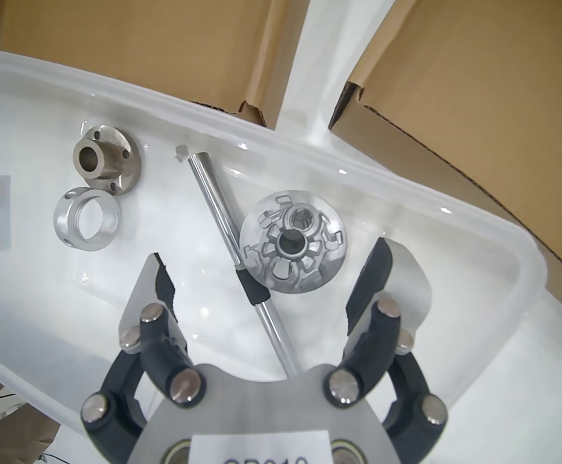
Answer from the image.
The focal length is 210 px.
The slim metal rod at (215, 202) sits 157 millimeters from the camera.
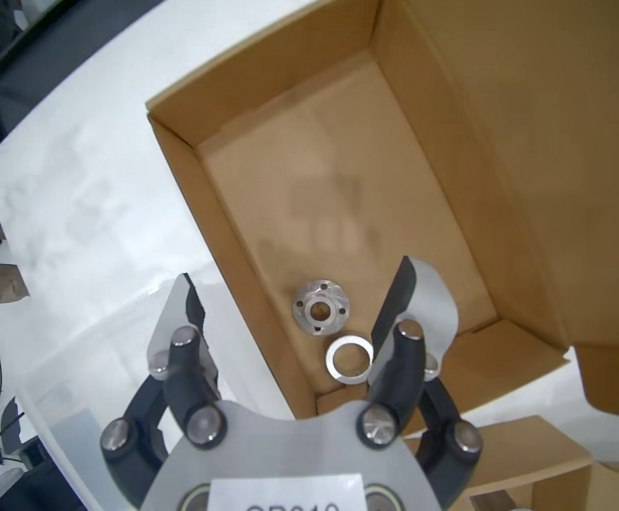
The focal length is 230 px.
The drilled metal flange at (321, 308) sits 226 millimeters from the camera.
